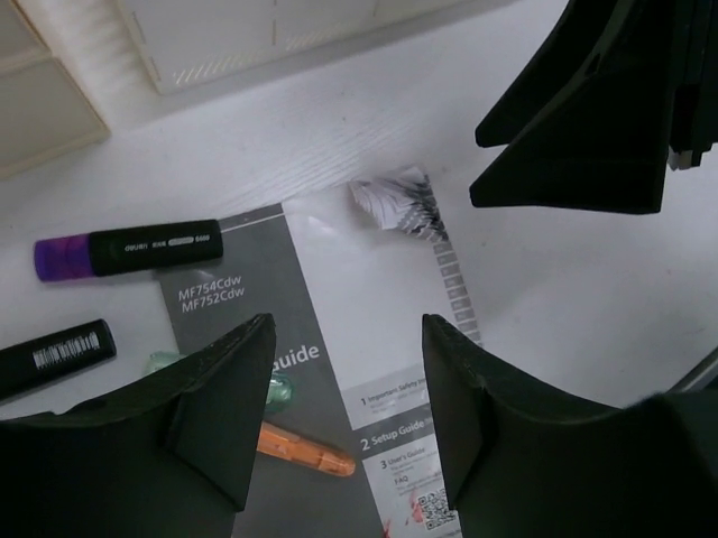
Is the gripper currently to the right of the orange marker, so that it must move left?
Yes

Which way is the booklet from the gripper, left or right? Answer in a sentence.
Pretty sure it's left.

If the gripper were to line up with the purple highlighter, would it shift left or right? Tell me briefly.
Left, as far as I can tell.

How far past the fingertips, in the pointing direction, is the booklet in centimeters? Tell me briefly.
Roughly 9.5 centimeters.

